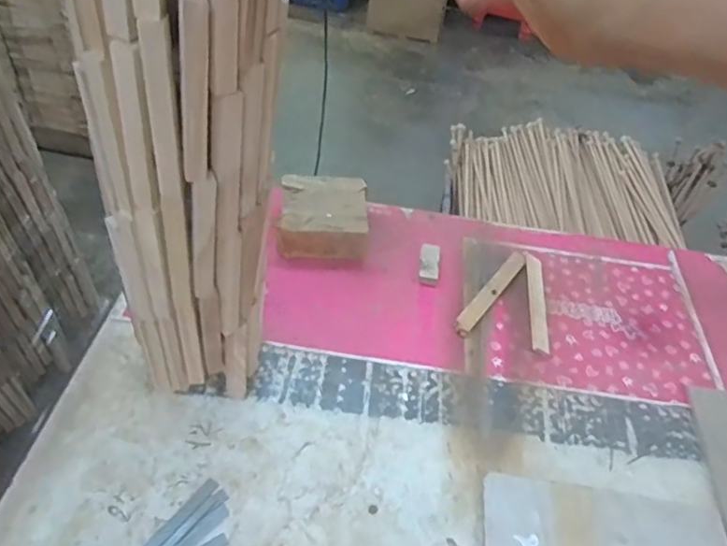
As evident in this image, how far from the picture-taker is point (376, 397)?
784mm

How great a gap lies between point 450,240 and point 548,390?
1.069 feet

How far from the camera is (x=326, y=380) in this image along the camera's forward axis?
79.5 centimetres

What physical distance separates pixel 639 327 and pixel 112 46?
0.862 metres

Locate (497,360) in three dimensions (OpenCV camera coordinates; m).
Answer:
(0.203, 0.133, 0.844)

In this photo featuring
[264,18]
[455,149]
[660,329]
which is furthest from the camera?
[455,149]

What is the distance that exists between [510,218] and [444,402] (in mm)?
760

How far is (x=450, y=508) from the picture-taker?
2.246ft

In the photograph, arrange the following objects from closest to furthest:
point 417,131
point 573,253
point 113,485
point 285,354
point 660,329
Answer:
point 113,485, point 285,354, point 660,329, point 573,253, point 417,131

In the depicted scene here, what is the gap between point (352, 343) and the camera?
85.5 centimetres

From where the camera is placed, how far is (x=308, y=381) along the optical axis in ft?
2.584

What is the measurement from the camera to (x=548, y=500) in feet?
2.279

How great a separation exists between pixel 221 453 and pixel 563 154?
129.3 centimetres

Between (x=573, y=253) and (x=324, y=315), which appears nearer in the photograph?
(x=324, y=315)

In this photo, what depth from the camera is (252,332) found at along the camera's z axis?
686mm

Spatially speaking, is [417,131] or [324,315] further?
[417,131]

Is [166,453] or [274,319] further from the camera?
[274,319]

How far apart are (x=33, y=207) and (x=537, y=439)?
1.069 metres

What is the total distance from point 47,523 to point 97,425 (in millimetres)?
120

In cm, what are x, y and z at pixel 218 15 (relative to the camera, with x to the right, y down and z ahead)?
(-9.9, -17.6, 38.3)

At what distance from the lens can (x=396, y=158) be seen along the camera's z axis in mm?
2244

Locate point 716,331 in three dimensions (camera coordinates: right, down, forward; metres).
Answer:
(0.595, 0.099, 0.933)

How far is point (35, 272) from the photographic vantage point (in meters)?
1.251
